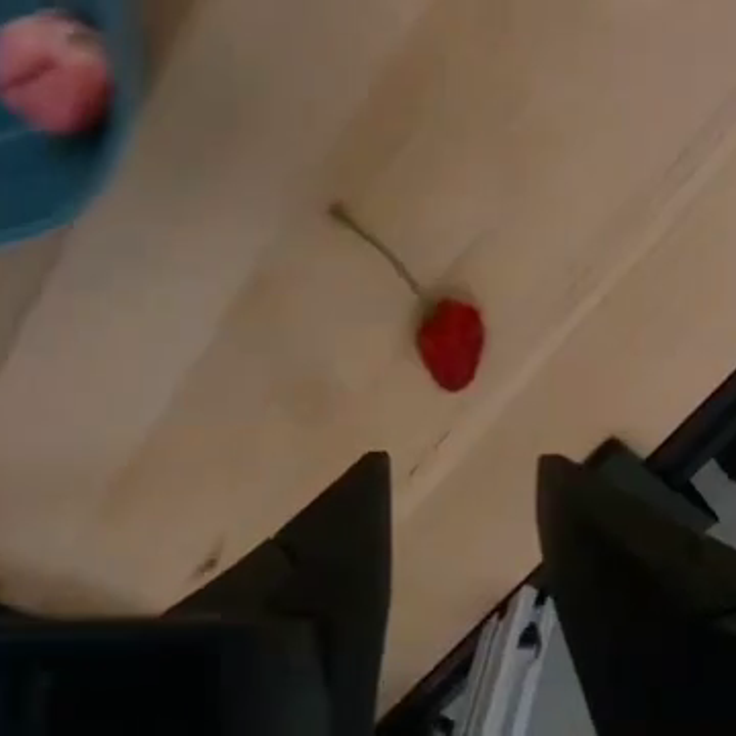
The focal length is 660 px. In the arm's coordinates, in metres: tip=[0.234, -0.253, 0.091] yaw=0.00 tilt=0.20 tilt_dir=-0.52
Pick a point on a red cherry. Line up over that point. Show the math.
Red cherry: at (450, 342)
Where the gripper would land: (383, 295)
Gap right in the image ≈ 0.019 m
Gap up in the image ≈ -0.013 m
Image right, in the arm's axes = (cos(yaw), sin(yaw)) = (cos(0.00), sin(0.00)) = (1.000, 0.000)
Image up, in the arm's axes = (-sin(yaw), cos(yaw)) = (0.000, 1.000)
Move = gap right · image right + gap up · image up = 0.019 · (1.000, 0.000) + (-0.013) · (0.000, 1.000) = (0.019, -0.013) m
New position = tip + move = (0.234, -0.253) + (0.019, -0.013) = (0.253, -0.266) m
Distance to move = √(0.019² + (-0.013)²) = 0.023 m
Already lined up (within 0.02 m)? 0.023 ≥ 0.02, so no
